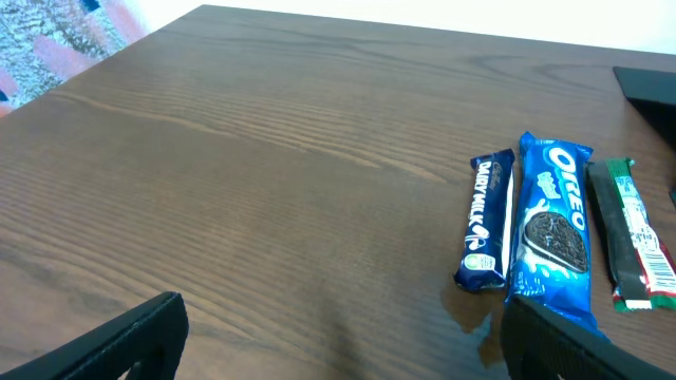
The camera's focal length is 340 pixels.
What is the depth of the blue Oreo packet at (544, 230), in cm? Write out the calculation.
Physical size: about 4.5 cm
Edges: (516, 228), (588, 234)
Size in the image = sqrt((588 - 516)^2 + (234 - 228)^2) = 72 px
Distance = focal length * physical size / size in the image = 340 * 4.5 / 72 = 21.2 cm
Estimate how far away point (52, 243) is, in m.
0.277
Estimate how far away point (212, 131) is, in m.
0.376
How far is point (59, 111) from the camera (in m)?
0.414
